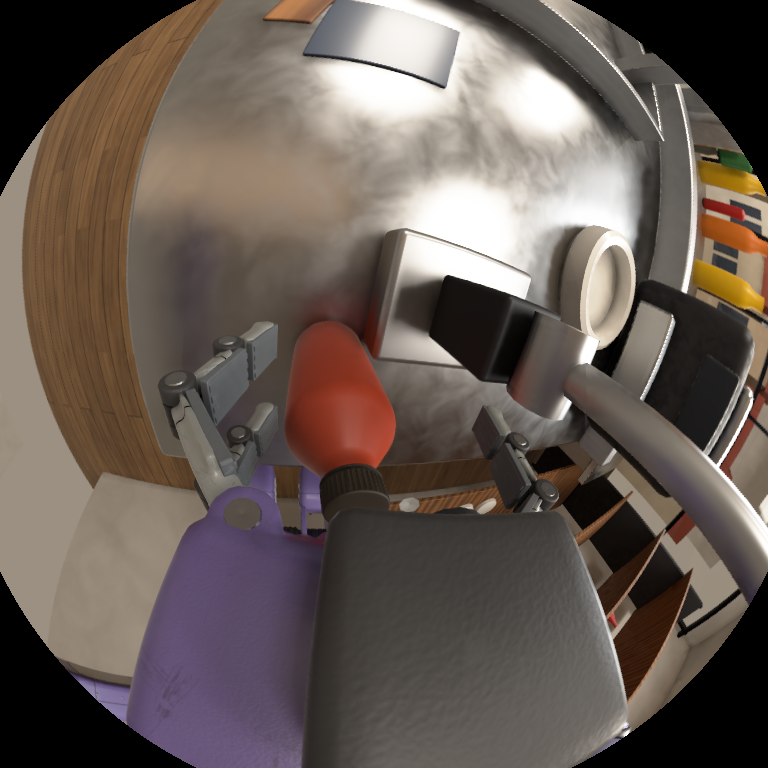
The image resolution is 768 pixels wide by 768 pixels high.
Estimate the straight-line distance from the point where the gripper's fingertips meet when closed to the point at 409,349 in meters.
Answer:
0.13

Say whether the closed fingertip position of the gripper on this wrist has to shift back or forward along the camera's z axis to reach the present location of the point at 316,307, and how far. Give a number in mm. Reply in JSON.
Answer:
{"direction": "forward", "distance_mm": 126}

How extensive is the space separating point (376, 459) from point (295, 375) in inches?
3.73

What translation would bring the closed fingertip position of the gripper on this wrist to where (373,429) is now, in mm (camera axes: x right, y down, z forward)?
(-4, 18, 6)

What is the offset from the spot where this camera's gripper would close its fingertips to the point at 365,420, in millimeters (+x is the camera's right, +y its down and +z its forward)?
(-9, 12, 4)

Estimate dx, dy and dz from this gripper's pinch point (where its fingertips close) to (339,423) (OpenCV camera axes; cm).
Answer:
(-2.4, 1.3, -0.3)

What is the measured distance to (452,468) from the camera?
2.06 meters

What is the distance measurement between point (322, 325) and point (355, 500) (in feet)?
0.66

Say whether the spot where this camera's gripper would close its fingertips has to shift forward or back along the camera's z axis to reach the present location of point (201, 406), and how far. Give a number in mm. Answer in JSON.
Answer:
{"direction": "back", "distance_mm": 92}

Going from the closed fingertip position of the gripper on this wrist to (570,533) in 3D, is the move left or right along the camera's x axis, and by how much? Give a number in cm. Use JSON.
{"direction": "right", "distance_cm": 2.6}

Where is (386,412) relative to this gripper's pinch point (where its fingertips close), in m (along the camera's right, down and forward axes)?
(0.004, 0.009, 0.019)

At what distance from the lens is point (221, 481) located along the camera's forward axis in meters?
0.05

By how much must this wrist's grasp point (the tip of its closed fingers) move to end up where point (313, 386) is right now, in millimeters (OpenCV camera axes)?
(-44, -8, 11)

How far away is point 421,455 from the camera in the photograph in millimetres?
450

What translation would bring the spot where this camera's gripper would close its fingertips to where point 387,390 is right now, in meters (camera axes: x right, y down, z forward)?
(0.007, -0.001, 0.207)

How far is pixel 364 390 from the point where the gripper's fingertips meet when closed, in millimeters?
18

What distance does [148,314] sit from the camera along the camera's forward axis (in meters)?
0.22

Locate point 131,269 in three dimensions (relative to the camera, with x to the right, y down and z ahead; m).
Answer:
(-0.307, -0.139, 0.182)

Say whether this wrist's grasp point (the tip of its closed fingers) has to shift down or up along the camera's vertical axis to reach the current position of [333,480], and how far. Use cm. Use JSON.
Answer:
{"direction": "down", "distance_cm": 4.1}

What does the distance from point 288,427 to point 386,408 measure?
6.8 centimetres
